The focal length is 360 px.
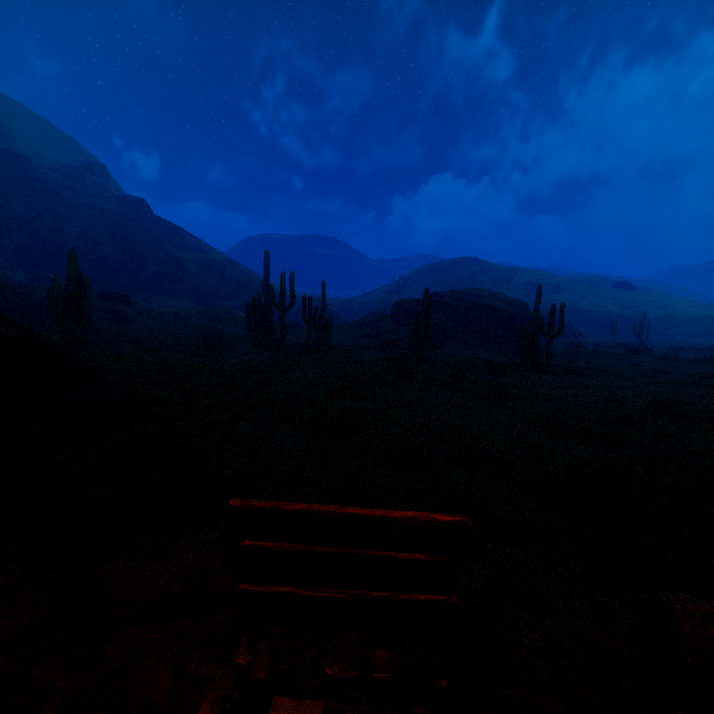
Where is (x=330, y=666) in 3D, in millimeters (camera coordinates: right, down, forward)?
(-129, 1520, 1753)

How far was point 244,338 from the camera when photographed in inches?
1025

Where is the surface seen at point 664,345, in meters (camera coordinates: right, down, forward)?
(35.86, -1.37, 41.66)

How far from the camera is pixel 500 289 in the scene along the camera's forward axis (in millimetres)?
78125

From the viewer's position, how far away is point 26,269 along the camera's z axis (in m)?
35.1

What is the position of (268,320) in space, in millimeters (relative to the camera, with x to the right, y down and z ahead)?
(-5213, -2131, 20984)

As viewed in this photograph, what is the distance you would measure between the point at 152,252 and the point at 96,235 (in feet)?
19.9

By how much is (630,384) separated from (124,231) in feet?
183

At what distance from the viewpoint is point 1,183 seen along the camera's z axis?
139 ft

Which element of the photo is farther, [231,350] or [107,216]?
[107,216]

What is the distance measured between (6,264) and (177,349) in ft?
103

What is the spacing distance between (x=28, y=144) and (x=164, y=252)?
120ft

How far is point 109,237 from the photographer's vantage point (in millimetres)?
44469

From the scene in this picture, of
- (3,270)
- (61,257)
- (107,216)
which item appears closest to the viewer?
(3,270)

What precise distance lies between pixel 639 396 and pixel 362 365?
923 cm

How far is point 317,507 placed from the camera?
1.74 m

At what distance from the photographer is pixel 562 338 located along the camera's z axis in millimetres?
39969

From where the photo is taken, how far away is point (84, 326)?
15164 millimetres

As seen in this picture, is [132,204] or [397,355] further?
[132,204]

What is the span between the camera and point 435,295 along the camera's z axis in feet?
113

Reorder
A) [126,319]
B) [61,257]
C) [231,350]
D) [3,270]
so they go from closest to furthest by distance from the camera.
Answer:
[231,350], [126,319], [3,270], [61,257]

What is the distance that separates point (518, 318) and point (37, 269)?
45520 millimetres

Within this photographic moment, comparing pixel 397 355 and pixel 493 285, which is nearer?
pixel 397 355
